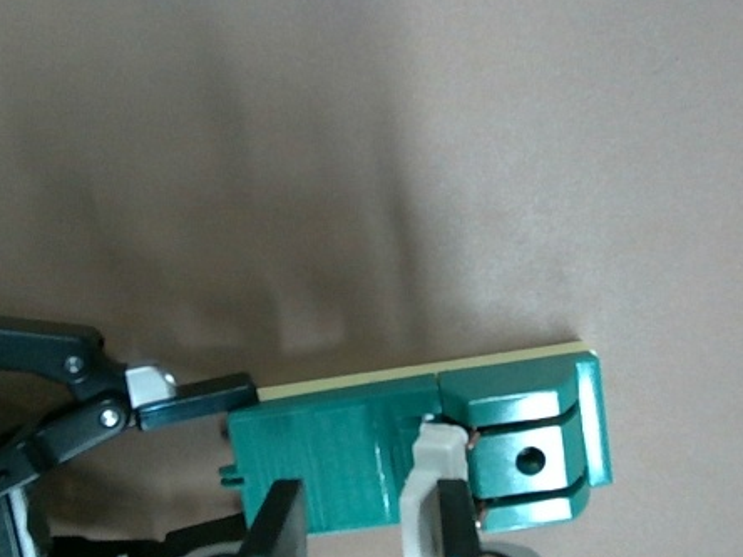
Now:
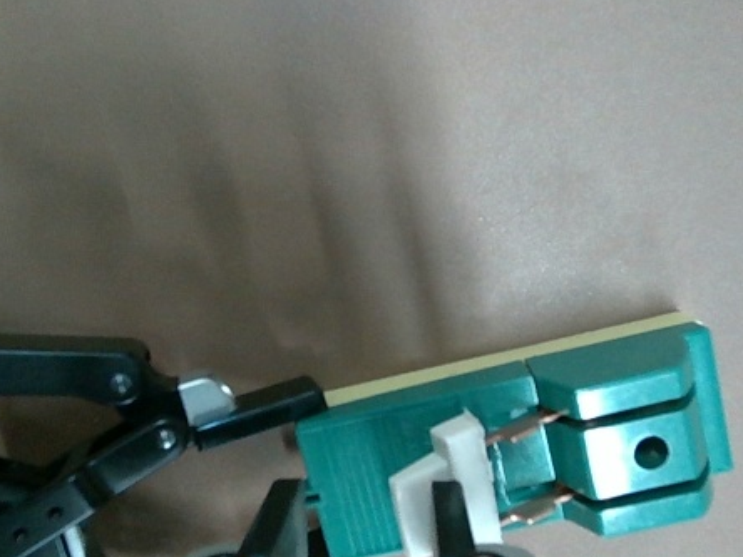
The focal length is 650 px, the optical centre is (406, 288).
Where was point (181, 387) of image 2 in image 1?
[128, 372]
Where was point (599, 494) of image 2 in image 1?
[484, 493]
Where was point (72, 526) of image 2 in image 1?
[17, 487]
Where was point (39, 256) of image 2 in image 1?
[11, 245]
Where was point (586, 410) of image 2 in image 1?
[477, 420]
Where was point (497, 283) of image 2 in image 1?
[421, 303]
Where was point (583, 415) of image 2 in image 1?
[473, 424]
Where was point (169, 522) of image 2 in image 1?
[110, 496]
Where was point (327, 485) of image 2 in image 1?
[252, 470]
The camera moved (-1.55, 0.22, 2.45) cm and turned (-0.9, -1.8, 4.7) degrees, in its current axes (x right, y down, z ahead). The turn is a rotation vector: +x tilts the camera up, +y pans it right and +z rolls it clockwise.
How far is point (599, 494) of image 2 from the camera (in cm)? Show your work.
Match in image 1: (484, 493)
Lens distortion: small
With the camera's turn undone = (484, 493) rotated by (0.9, 1.8, -4.7) degrees = (521, 475)
Shift in x = 521 - 599 = -78 px
Pixels from centre = 521 - 406 = 115 px
Depth = (focal length * move right - pixels from centre * move ahead) / shift = (650 * (-1.55) - 115 * 2.45) / (-78) = (-1007.5 - 281.75) / (-78) = -1289.25 / (-78) = 16.5 cm
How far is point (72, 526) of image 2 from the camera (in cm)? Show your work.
Match in image 1: (17, 487)
Lens distortion: small
With the camera's turn undone = (17, 487) rotated by (0.9, 1.8, -4.7) degrees = (63, 502)
Shift in y = 502 - 526 = -24 px
Pixels from centre = 502 - 288 = 214 px
Depth = (focal length * move down - pixels from centre * move ahead) / shift = (650 * 0.22 - 214 * 2.45) / (-24) = (143 - 524.3) / (-24) = -381.3 / (-24) = 15.9 cm
